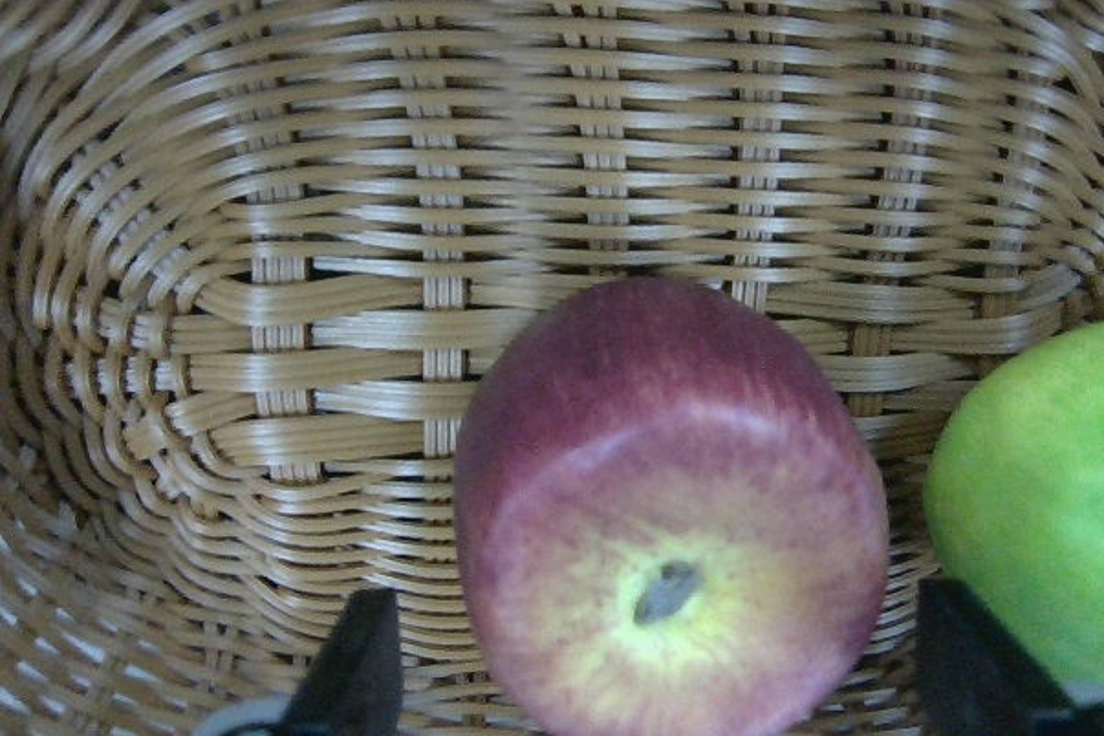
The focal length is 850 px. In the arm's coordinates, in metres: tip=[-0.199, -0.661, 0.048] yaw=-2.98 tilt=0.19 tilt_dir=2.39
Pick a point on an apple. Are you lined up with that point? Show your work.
Apple: pixel (672, 506)
Going straight down, the gripper lands at: (652, 605)
Gap right in the image ≈ -0.001 m
Gap up in the image ≈ 0.036 m
Image right, in the arm's axes = (cos(yaw), sin(yaw)) = (cos(-2.98), sin(-2.98)) = (-0.987, -0.161)
Image up, in the arm's axes = (-sin(yaw), cos(yaw)) = (0.161, -0.987)
Move = gap right · image right + gap up · image up = -0.001 · (-0.987, -0.161) + 0.036 · (0.161, -0.987) = (0.007, -0.035) m
Target = tip + move = (-0.199, -0.661) + (0.007, -0.035) = (-0.192, -0.696) m
Distance to move = √(0.007² + (-0.035)²) = 0.036 m
Lined up (within 0.02 m)? 0.036 ≥ 0.02, so no
